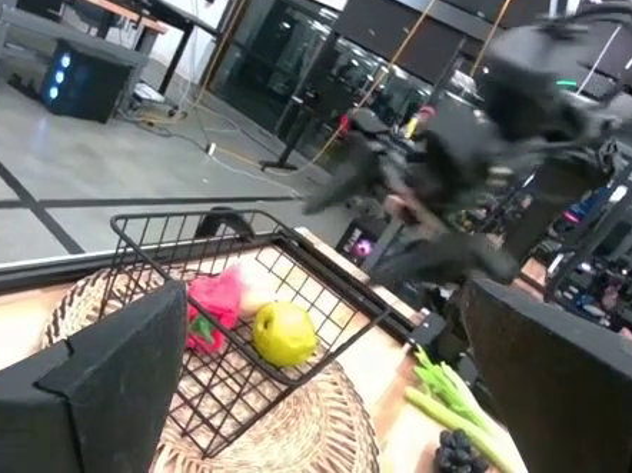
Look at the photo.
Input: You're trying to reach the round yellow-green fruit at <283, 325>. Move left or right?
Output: Left
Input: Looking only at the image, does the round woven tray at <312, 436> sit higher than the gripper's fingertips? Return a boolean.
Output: False
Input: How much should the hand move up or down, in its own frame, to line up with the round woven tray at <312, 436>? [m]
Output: 0.322 metres down
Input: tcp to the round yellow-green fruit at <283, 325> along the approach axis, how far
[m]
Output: 0.361 metres
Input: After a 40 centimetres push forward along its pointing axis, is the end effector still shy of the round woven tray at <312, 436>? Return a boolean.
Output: False
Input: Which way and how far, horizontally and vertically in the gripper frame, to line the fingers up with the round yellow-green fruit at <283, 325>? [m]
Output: 0.011 metres to the left, 0.238 metres down
